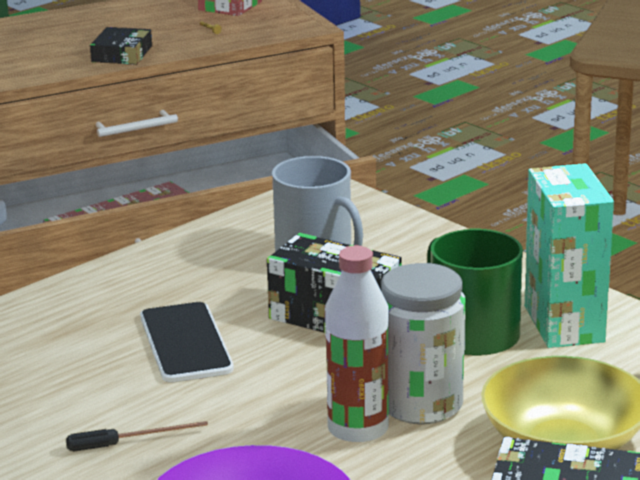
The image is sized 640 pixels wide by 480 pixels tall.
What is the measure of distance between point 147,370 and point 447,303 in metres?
0.333

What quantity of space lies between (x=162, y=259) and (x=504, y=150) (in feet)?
6.308

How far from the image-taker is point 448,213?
11.808 ft

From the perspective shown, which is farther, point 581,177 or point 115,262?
point 115,262

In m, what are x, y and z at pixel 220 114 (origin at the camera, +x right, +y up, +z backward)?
(-0.144, 0.182, -2.667)

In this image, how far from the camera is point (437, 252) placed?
73.28 inches

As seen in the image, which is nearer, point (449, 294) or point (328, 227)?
point (449, 294)

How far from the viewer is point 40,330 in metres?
1.904

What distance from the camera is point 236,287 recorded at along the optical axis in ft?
6.503

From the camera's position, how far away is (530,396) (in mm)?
1733

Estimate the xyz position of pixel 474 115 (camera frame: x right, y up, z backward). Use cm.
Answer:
(34.1, 27.4, -405.0)

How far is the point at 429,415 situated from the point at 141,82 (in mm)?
1024

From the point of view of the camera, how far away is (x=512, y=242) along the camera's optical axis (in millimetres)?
1857

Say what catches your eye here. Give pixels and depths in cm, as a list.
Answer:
- bottle (357, 351): 165.7 cm
- jar (424, 342): 167.9 cm

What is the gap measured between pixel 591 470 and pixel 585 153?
1651 millimetres

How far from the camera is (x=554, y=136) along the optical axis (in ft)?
12.909

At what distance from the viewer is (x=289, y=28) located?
2.730 m

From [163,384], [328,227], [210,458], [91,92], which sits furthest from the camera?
[91,92]
